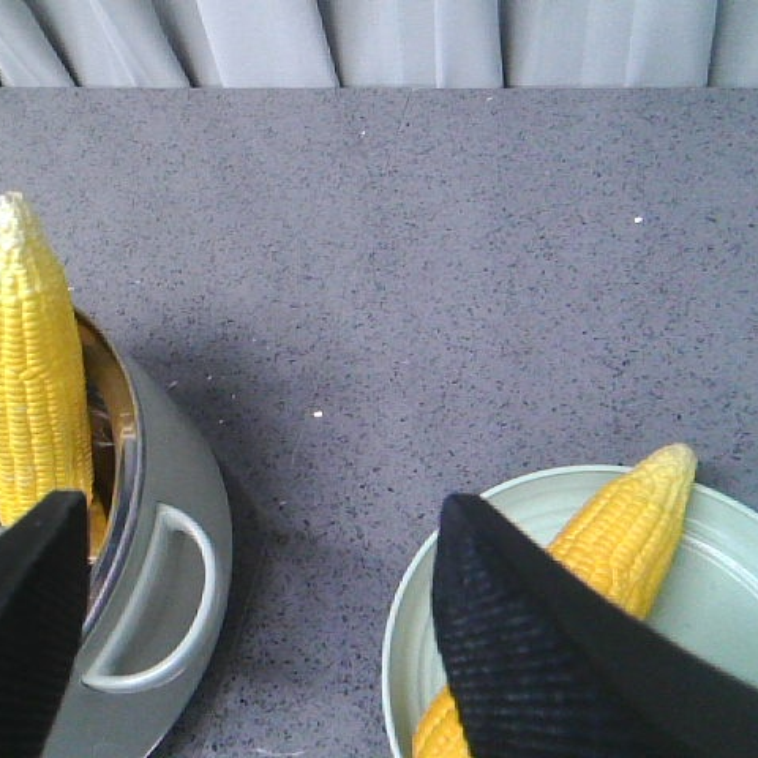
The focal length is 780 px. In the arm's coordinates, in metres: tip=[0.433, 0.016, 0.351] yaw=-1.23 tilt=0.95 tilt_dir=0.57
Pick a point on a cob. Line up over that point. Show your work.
Cob: at (619, 544)
Spot straight below the gripper: (436, 729)
Gap right in the image ≈ 0.083 m
Gap up in the image ≈ 0.066 m
Image right, in the arm's axes = (cos(yaw), sin(yaw)) = (cos(-1.23), sin(-1.23)) = (0.334, -0.942)
Image up, in the arm's axes = (-sin(yaw), cos(yaw)) = (0.942, 0.334)
Move = gap right × image right + gap up × image up = 0.083 × (0.334, -0.942) + 0.066 × (0.942, 0.334) = (0.090, -0.056) m
Goal = tip + move = (0.433, 0.016) + (0.090, -0.056) = (0.523, -0.040) m
Distance to move = √(0.090² + (-0.056)²) = 0.106 m
Lined up before the move (within 0.02 m)? 0.106 ≥ 0.02, so no
